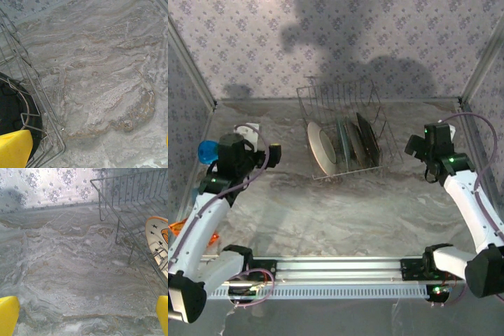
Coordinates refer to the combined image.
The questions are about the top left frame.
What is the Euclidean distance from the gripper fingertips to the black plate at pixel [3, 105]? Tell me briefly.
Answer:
253 mm away.
